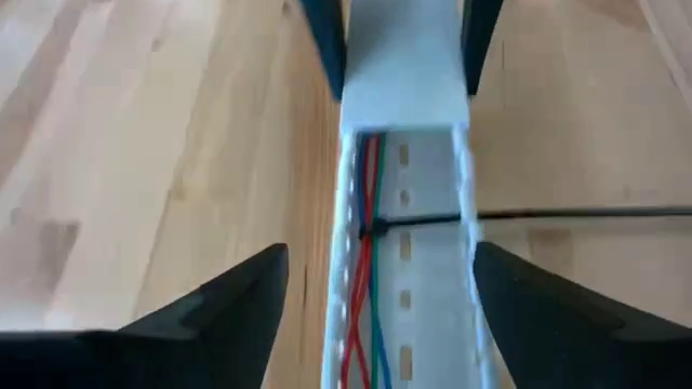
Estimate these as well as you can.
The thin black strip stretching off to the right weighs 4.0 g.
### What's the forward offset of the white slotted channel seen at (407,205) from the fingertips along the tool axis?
74 millimeters

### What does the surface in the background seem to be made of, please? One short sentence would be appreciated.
It seems to be made of wood.

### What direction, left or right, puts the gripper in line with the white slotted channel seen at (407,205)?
Right

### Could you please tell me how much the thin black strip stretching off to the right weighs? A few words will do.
It weighs 4.0 g.

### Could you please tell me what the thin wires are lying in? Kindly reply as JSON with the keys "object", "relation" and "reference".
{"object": "thin wires", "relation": "in", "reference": "white channel"}

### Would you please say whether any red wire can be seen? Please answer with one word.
Yes

